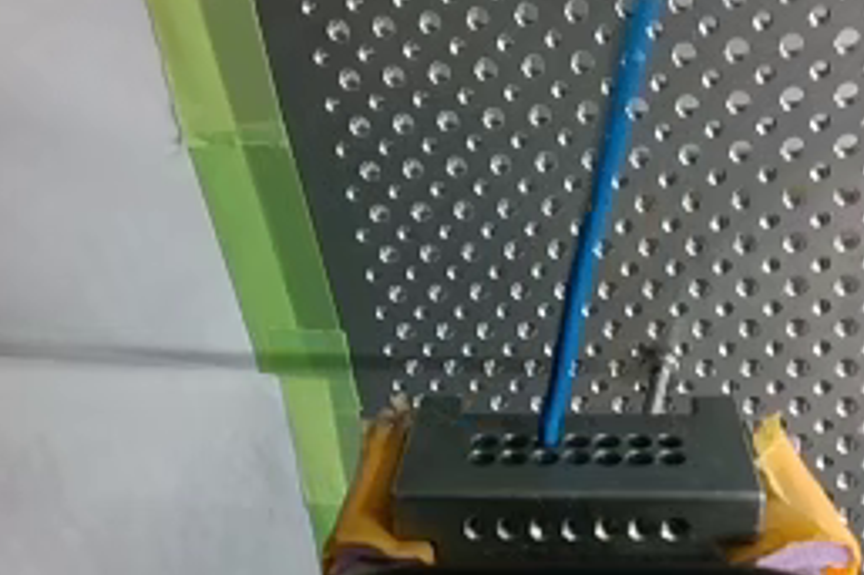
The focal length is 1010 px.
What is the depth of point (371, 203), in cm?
44.9
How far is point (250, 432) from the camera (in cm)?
53.2
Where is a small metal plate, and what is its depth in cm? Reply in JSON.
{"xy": [643, 492], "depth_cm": 11.2}
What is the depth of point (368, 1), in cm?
40.6
